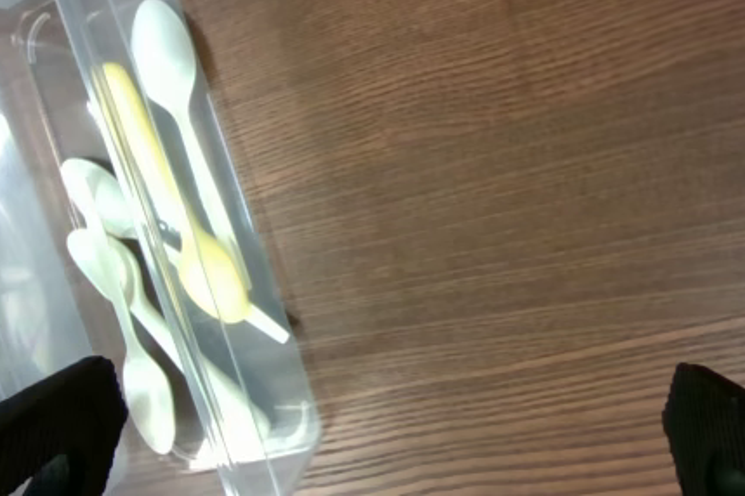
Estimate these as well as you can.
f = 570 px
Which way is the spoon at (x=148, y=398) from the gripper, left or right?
left
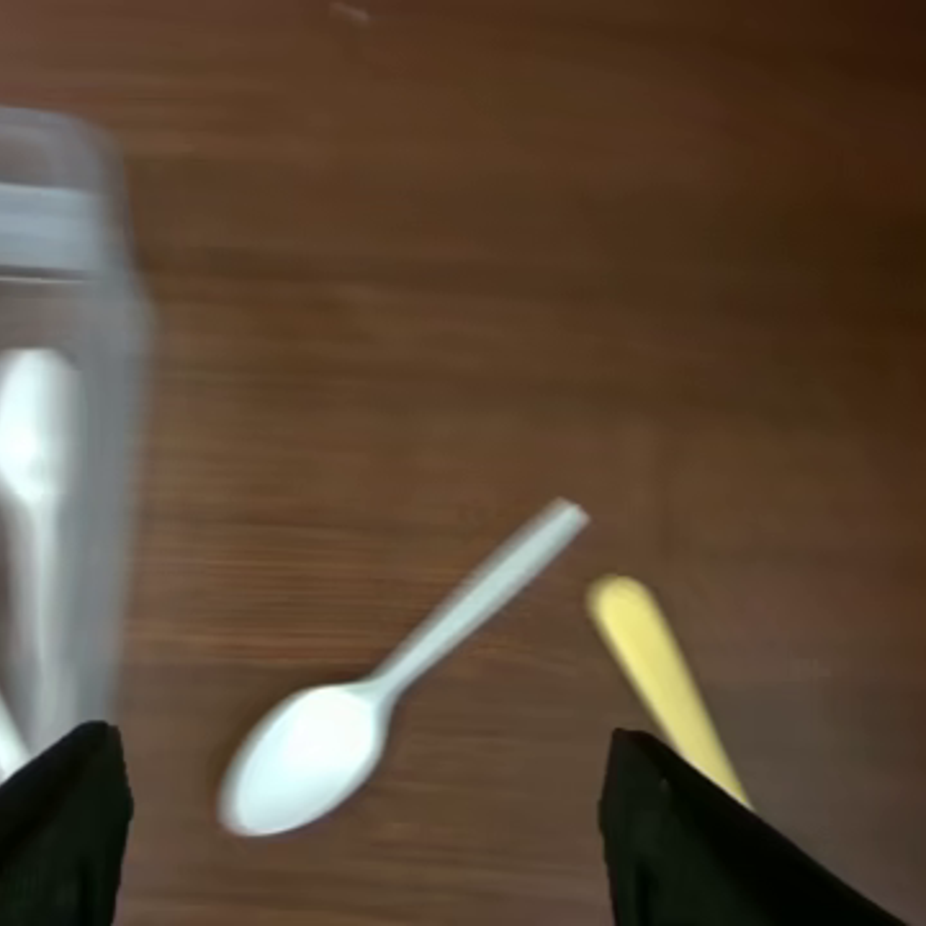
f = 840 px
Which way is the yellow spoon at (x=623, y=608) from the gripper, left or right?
right
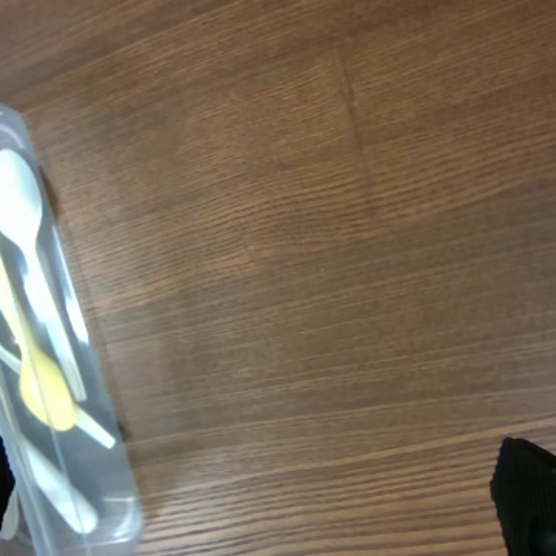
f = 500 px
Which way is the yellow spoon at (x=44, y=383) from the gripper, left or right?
left
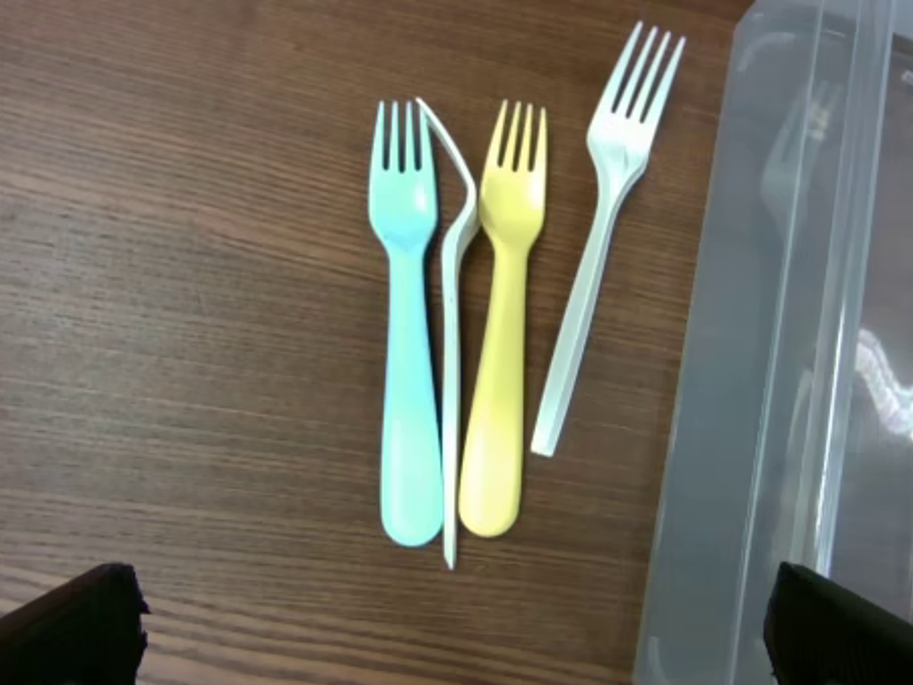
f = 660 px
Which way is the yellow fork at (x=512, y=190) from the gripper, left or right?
right
